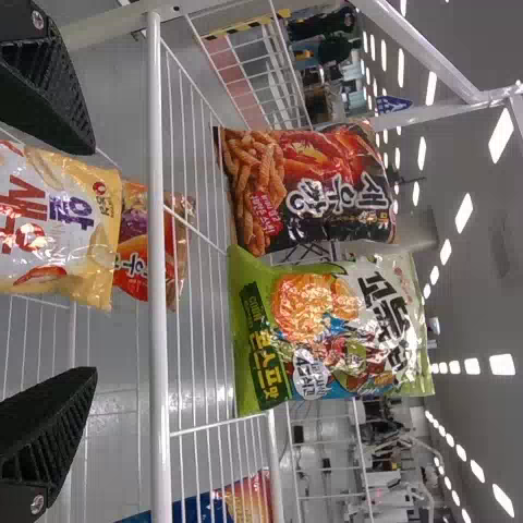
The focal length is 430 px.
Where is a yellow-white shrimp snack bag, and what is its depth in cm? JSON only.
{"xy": [12, 213], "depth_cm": 42.5}
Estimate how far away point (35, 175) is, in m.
0.456
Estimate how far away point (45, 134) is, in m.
0.145
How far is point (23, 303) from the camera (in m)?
0.545
